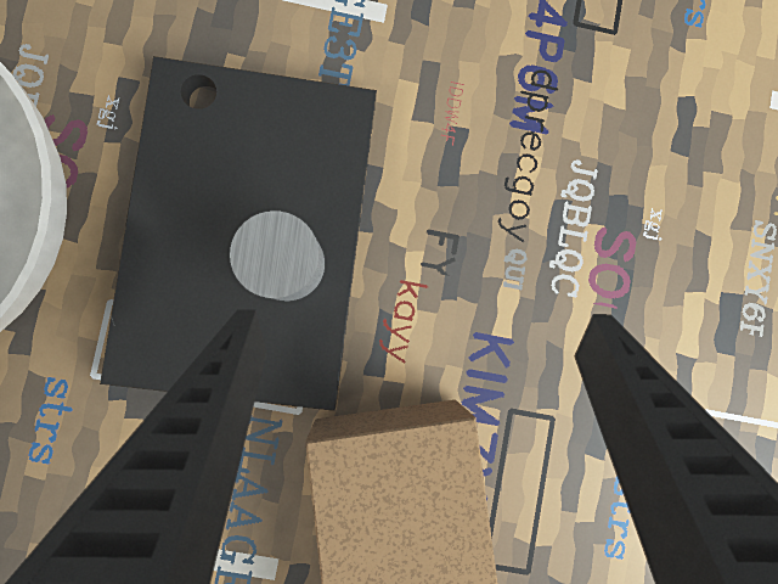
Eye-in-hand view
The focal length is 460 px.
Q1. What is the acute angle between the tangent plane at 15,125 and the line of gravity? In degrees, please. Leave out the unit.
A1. 43

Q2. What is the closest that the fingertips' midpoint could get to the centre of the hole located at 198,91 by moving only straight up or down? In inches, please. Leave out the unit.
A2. 5.3

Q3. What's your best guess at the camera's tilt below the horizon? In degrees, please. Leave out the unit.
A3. 85

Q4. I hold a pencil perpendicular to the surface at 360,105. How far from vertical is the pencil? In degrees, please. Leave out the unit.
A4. 0

